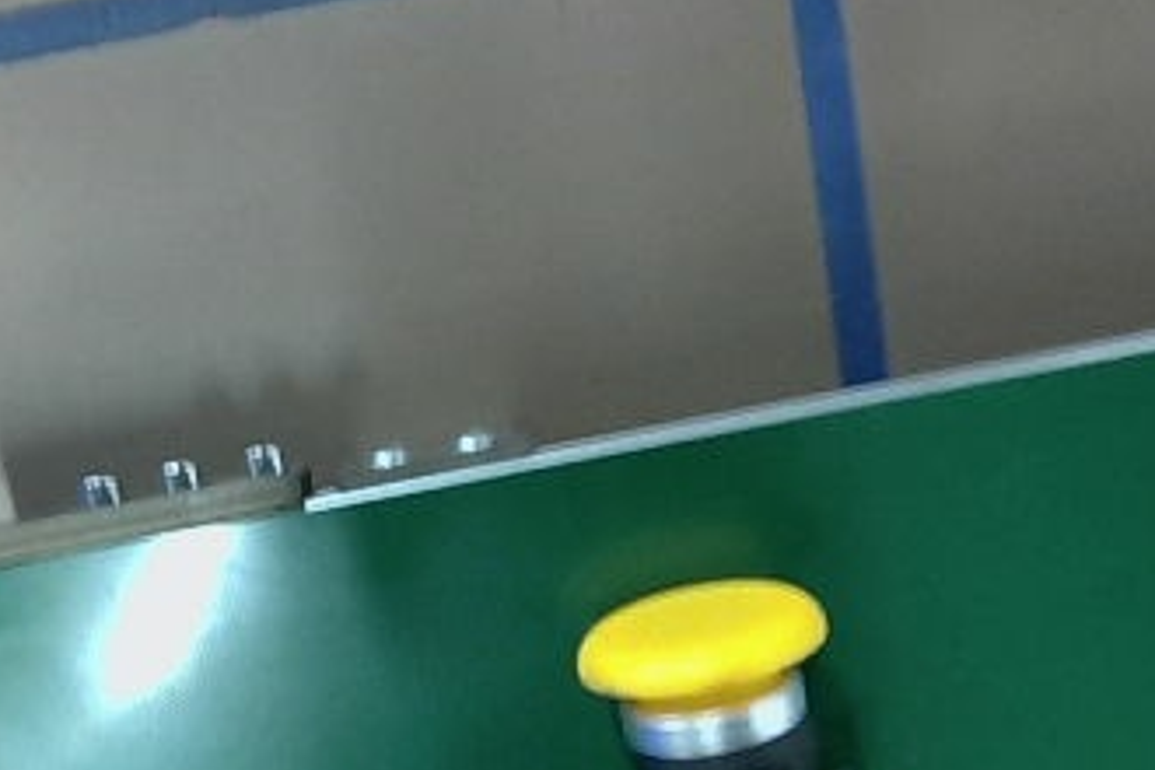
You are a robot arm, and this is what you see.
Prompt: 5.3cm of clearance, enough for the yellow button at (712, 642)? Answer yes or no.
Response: Yes

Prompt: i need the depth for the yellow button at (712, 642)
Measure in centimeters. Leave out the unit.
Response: 26.7

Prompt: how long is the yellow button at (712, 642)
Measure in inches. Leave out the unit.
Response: 1.6

